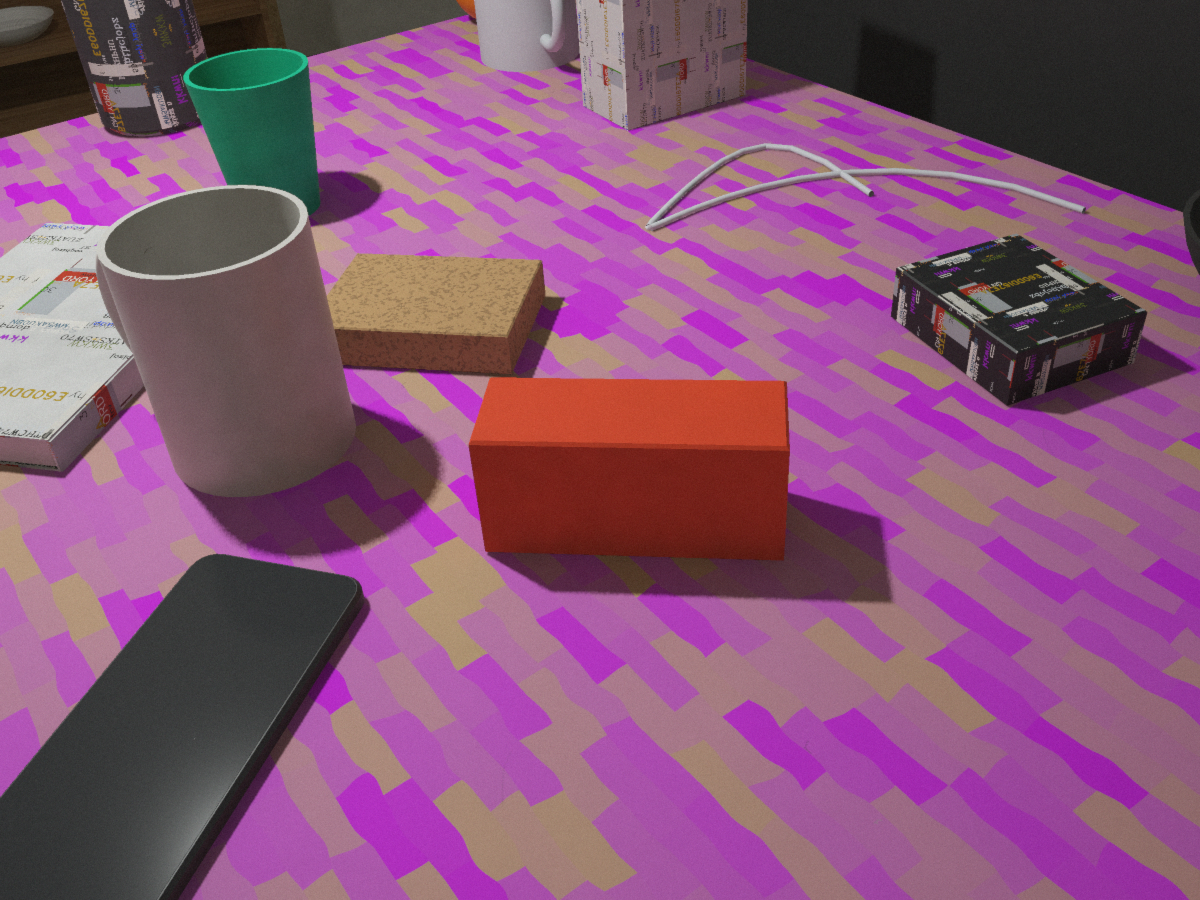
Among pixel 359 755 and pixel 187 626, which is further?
pixel 187 626

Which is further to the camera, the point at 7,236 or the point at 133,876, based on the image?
the point at 7,236

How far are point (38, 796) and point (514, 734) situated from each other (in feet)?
0.496

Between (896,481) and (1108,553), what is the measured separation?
85 millimetres

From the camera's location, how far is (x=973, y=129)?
88.8 centimetres

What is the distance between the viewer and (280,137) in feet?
2.185

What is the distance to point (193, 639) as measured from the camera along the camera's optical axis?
1.359 feet

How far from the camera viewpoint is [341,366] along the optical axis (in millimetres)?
506

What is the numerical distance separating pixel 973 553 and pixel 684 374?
167 mm

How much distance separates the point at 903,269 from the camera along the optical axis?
55.7cm

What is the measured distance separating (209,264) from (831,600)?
0.305 metres

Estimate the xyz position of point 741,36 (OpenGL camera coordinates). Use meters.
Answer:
(0.099, 0.288, -0.800)

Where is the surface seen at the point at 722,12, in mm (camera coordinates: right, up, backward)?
(83, 298, -781)

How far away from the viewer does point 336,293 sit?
0.583 metres

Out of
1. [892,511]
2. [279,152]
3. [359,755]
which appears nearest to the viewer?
[359,755]

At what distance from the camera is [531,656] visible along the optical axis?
40.9cm

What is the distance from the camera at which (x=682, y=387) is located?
441 millimetres
